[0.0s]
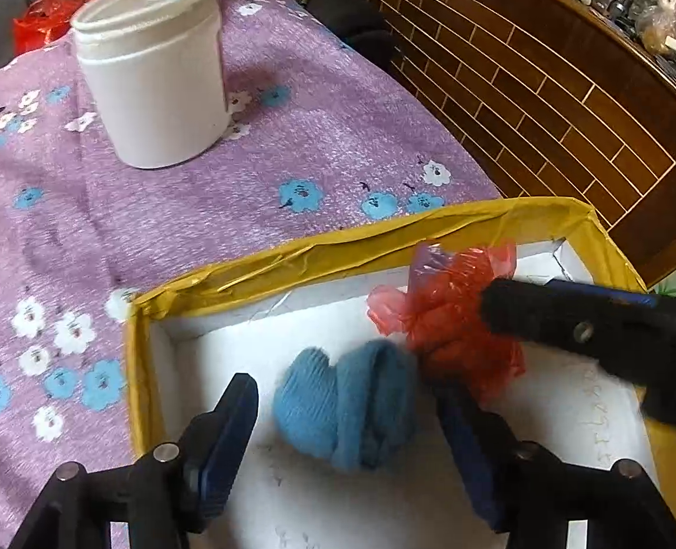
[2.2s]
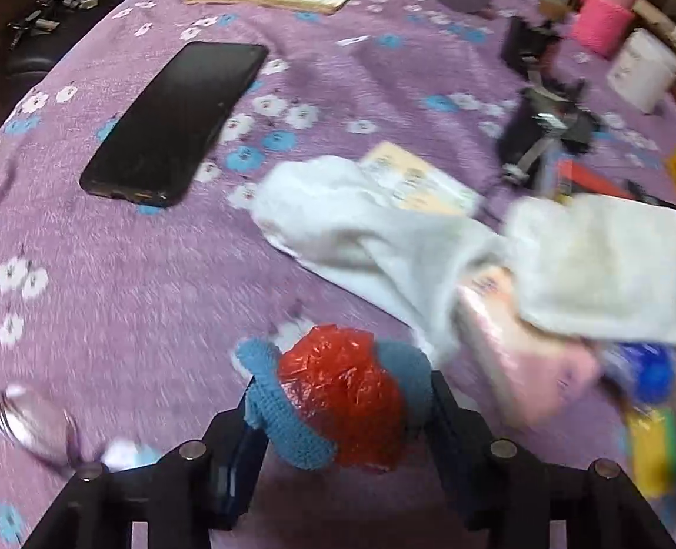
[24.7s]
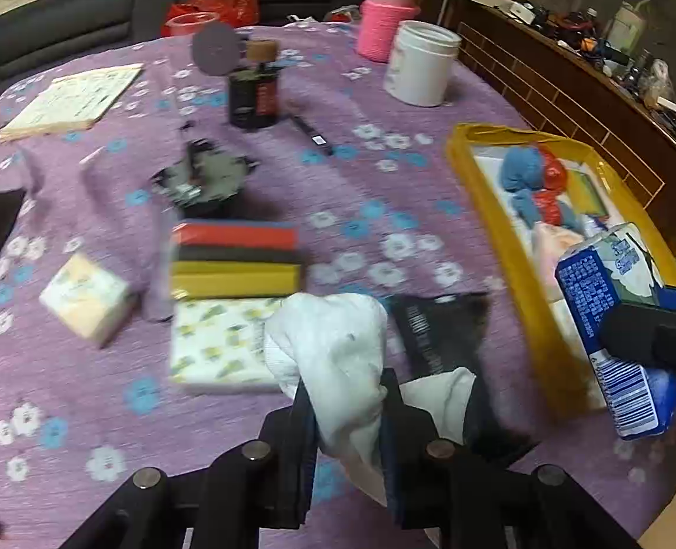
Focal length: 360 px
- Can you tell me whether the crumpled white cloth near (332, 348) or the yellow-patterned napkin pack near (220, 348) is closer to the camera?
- the crumpled white cloth
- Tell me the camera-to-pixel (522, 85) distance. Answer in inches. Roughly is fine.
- roughly 37 inches
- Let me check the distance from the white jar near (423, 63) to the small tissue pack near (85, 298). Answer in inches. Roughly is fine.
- roughly 18 inches
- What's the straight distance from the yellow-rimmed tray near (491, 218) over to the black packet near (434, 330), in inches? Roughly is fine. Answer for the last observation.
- roughly 6 inches
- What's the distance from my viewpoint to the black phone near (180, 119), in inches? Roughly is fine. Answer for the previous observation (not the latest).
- roughly 8 inches
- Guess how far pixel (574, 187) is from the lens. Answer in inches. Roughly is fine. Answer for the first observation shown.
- roughly 24 inches
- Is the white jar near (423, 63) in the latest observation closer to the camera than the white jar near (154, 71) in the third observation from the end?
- no
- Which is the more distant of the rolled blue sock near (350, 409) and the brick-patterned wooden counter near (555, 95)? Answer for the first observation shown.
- the brick-patterned wooden counter
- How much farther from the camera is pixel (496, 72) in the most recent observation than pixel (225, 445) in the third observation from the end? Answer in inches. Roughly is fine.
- 37 inches
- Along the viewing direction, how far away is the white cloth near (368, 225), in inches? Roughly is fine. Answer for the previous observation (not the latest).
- roughly 6 inches
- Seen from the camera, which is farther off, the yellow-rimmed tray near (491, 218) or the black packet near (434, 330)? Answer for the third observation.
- the yellow-rimmed tray
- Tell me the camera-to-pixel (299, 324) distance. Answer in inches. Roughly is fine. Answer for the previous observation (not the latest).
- roughly 6 inches
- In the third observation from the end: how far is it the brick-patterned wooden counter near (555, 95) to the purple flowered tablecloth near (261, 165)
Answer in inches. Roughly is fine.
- roughly 26 inches
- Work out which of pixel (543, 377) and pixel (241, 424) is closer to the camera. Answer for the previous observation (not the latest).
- pixel (241, 424)
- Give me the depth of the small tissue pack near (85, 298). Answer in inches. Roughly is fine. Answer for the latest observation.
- roughly 8 inches
